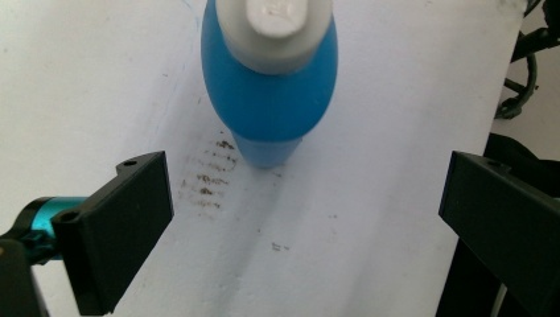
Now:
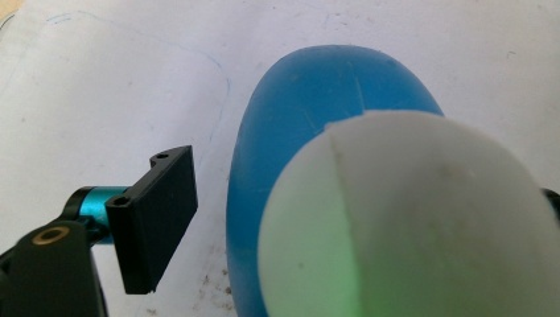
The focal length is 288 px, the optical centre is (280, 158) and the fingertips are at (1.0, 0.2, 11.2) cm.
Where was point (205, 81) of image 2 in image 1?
[176, 19]
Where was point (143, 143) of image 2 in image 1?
[124, 72]
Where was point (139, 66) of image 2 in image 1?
[115, 4]
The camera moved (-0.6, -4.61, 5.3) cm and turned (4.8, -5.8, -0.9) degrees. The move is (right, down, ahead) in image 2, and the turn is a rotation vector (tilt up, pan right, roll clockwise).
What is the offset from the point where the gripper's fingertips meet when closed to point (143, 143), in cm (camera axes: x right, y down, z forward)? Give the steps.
In image 1: (124, 72)
Lens distortion: small
With the camera's turn undone = (124, 72) rotated by (-4.8, 5.8, 0.9) degrees = (164, 99)
Shift in y = 99 - 143 = -44 px
Pixels from centre = 99 - 158 = -59 px
Depth = (focal length × move down - pixels from centre × move ahead) / shift = (288 × (-4.61) - (-59) × 5.3) / (-44) = (-1327.68 - (-312.7)) / (-44) = -1014.98 / (-44) = 23.1 cm
Right of the camera = (x - centre x) × depth / focal length = (143 - 280) × 23.1 / 288 = -11.0 cm
Down from the camera = (y - centre y) × depth / focal length = (143 - 158) × 23.1 / 288 = -1.2 cm
From the fingertips = (right, down, depth) - fingertips = (-11.0, -1.2, 23.1) - (1.0, 0.2, 11.2) = (-12.0, -1.4, 11.9) cm
Between the fingers? no
